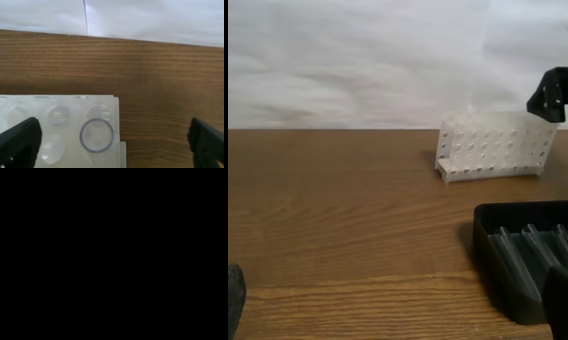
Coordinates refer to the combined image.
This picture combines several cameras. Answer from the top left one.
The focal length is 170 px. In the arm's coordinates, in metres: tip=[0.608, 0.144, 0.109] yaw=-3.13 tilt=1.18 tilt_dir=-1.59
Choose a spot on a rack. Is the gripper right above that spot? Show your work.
Rack: at (11, 116)
Going straight down, the gripper lands at: (115, 138)
Offset right in the image ≈ -0.079 m
Offset up in the image ≈ 0.010 m
Image right, in the arm's axes = (cos(yaw), sin(yaw)) = (cos(-3.13), sin(-3.13)) = (-1.000, -0.012)
Image up, in the arm's axes = (-sin(yaw), cos(yaw)) = (0.012, -1.000)
Move = offset right × image right + offset up × image up = -0.079 × (-1.000, -0.012) + 0.010 × (0.012, -1.000) = (0.079, -0.009) m
Goal = tip + move = (0.608, 0.144) + (0.079, -0.009) = (0.687, 0.135) m
Length of the move = √(0.079² + (-0.009)²) = 0.080 m
Lined up (within 0.02 m)? 0.080 ≥ 0.02, so no
